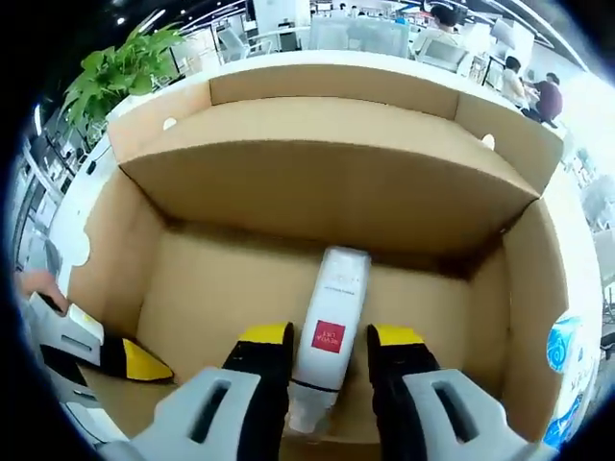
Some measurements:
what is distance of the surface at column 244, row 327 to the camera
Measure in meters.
Around 0.120 meters.
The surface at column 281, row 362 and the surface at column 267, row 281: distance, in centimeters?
They're about 6.9 centimeters apart.
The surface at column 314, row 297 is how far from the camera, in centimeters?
Depth: 10.9 centimeters.
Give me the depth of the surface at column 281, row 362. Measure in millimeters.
The surface at column 281, row 362 sits about 71 millimeters away.
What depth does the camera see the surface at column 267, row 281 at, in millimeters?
Somewhere near 134 millimeters.
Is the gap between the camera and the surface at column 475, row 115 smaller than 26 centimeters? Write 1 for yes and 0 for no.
1
